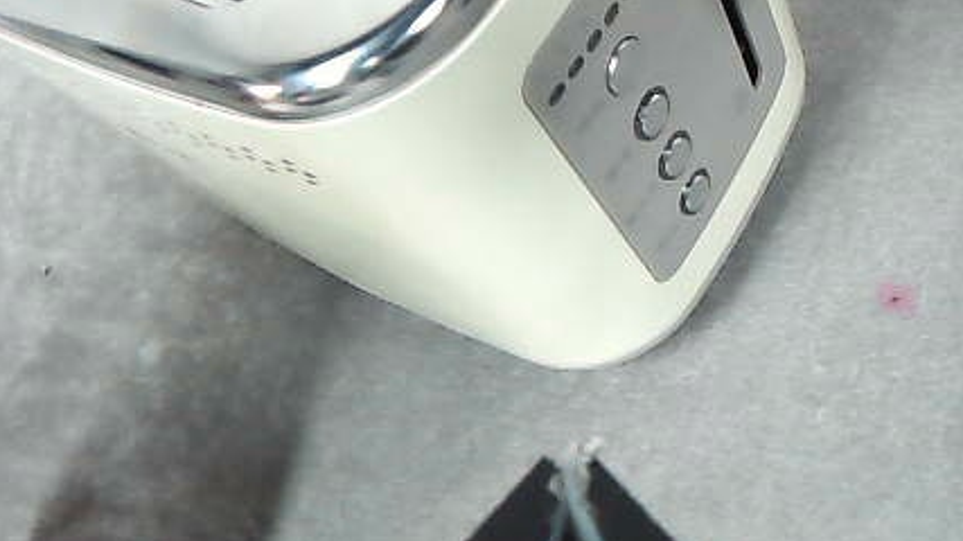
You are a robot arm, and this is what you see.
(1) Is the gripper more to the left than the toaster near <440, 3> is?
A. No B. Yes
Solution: A
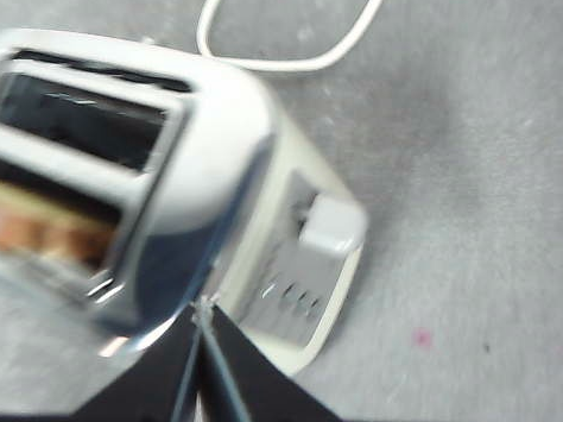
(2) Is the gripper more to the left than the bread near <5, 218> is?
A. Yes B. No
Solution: B
